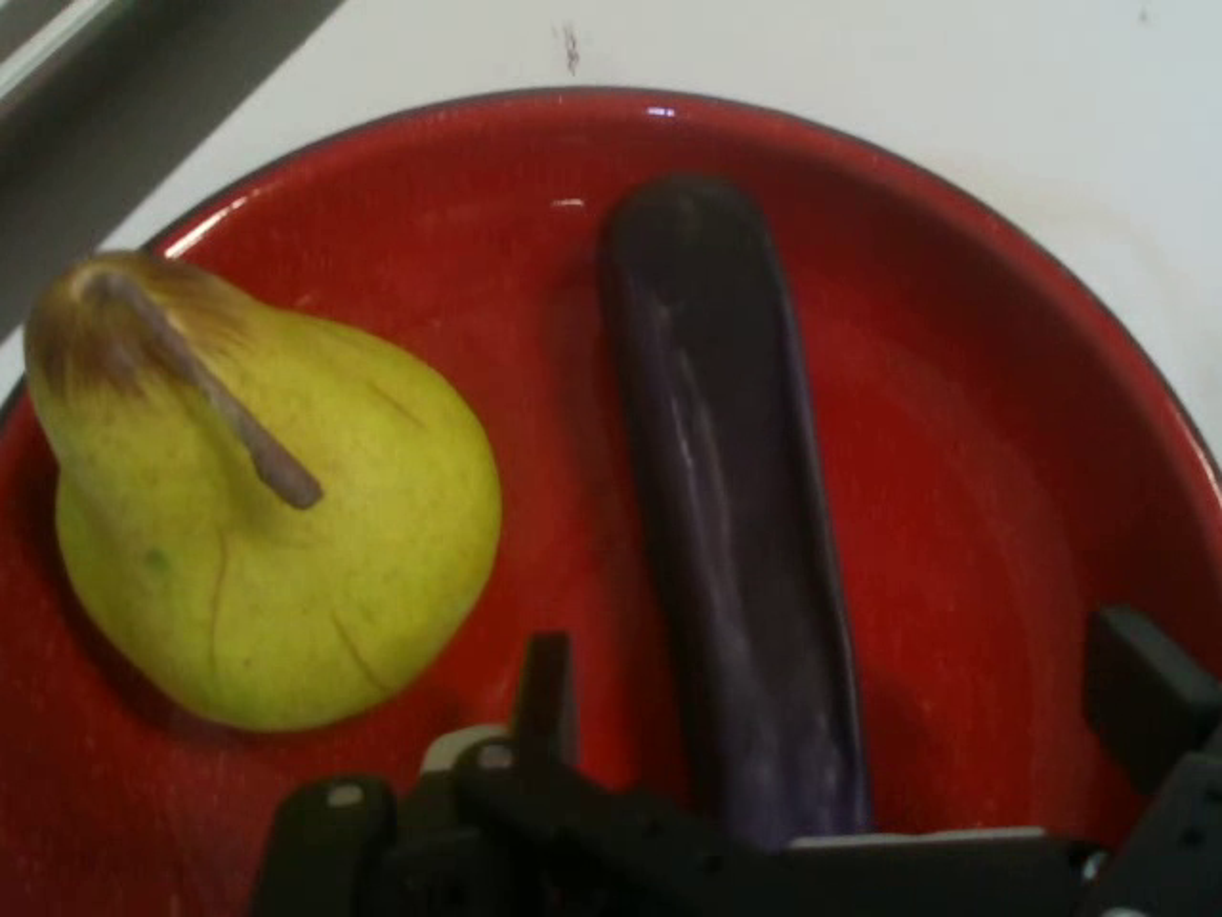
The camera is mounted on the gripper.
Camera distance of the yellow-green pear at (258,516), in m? 0.174 metres.
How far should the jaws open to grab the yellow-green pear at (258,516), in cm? 7.4 centimetres.
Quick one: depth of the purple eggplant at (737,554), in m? 0.214 metres.
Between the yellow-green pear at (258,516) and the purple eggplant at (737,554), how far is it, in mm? 87 millimetres.
